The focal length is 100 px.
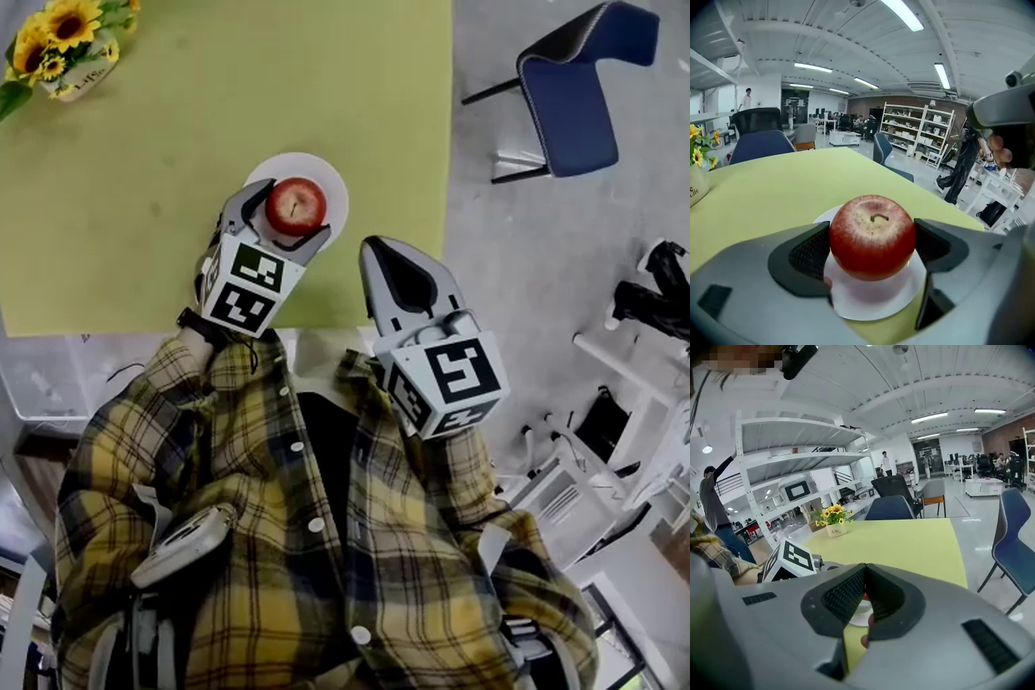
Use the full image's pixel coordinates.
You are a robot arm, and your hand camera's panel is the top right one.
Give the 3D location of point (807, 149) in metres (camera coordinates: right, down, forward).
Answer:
(-0.862, -0.361, 1.486)

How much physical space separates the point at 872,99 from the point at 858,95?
1.068m

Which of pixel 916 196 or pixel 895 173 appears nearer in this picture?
pixel 916 196

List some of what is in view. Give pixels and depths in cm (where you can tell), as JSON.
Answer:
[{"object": "apple", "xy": [872, 235], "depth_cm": 7.8}, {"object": "plate", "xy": [875, 300]}]

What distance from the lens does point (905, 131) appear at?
12.968 ft

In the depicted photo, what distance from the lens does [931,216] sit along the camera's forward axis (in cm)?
17.2

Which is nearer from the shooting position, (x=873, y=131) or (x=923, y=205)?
(x=923, y=205)

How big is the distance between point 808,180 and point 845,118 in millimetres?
5594

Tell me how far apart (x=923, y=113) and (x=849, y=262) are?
4.326 metres

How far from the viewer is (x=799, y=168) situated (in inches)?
10.37

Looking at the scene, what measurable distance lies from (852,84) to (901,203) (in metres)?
6.178

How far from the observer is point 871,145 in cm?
390.0

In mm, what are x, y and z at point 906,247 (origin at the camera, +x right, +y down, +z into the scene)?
(39, 68, 76)

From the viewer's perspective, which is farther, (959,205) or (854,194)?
(959,205)

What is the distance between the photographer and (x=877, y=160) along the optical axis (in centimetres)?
86.8

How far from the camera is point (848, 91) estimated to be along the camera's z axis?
4.845 meters

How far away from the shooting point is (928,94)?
2.921 meters

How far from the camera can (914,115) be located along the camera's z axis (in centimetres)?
353.5
